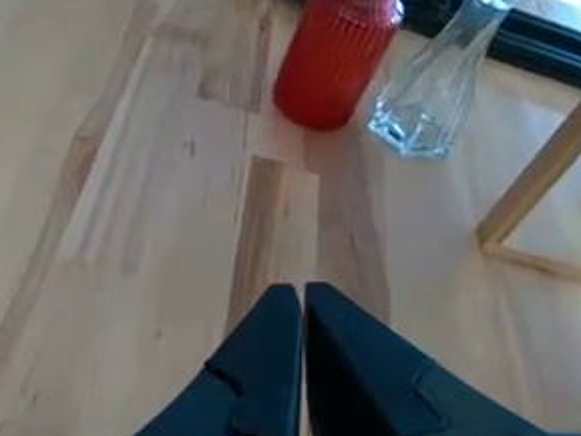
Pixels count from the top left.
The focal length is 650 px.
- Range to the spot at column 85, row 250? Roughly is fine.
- Approx. 12 in.
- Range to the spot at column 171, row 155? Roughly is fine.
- Approx. 15 in.
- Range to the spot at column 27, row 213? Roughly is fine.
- Approx. 13 in.
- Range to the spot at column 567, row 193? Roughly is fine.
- Approx. 19 in.
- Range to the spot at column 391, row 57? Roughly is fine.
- Approx. 21 in.
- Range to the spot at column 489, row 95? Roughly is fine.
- Approx. 22 in.
